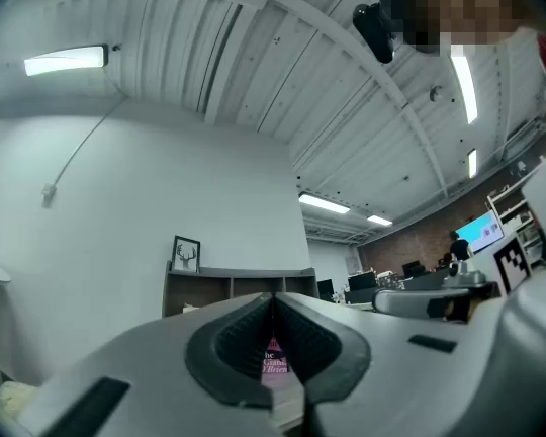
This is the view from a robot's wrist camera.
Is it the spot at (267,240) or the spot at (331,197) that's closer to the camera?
spot at (267,240)
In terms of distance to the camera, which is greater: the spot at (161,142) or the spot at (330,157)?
spot at (330,157)
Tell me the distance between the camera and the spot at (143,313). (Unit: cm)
54.2
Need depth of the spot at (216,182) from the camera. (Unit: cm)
110.0
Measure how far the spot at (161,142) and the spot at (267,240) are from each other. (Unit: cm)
118.2
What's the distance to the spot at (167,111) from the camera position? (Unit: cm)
116.8
